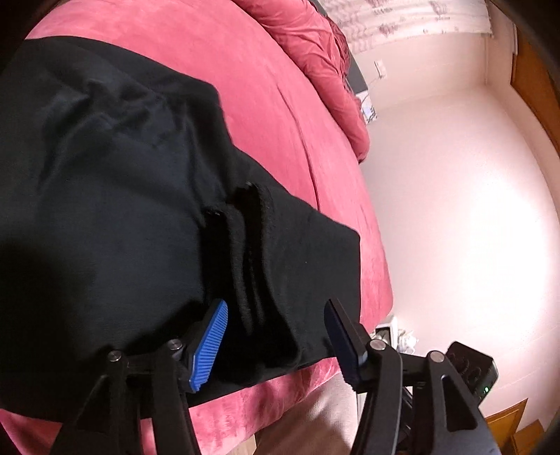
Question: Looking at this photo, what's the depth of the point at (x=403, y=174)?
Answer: About 185 centimeters from the camera.

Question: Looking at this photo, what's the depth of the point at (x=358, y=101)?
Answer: About 162 centimeters from the camera.

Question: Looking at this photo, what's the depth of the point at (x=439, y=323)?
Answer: About 136 centimeters from the camera.

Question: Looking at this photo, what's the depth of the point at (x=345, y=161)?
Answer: About 85 centimeters from the camera.

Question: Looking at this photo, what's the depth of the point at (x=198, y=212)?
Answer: About 14 centimeters from the camera.

